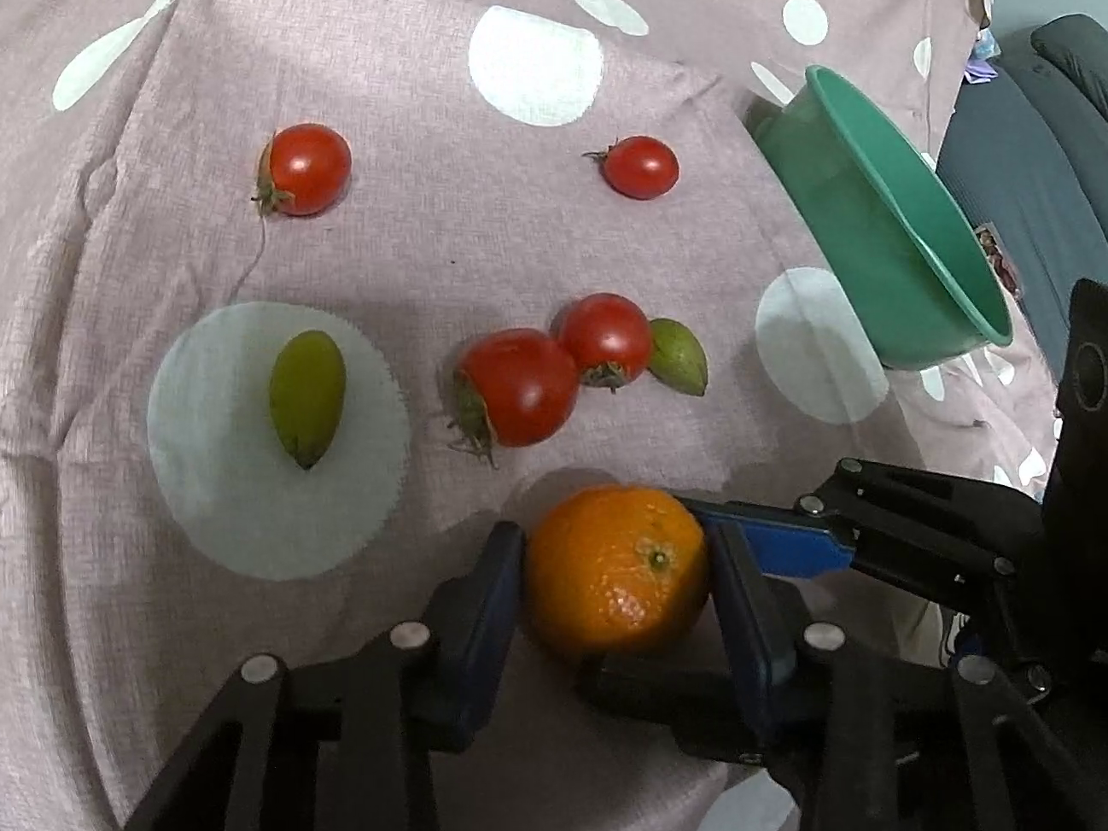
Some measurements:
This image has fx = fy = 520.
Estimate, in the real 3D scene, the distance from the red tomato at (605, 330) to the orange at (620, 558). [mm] ~67 millimetres
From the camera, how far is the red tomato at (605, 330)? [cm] ~14.4 centimetres
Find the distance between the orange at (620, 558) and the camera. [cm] ~10.0 centimetres
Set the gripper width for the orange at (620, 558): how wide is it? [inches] ~1.5 inches
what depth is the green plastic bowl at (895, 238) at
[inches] ~8.0 inches
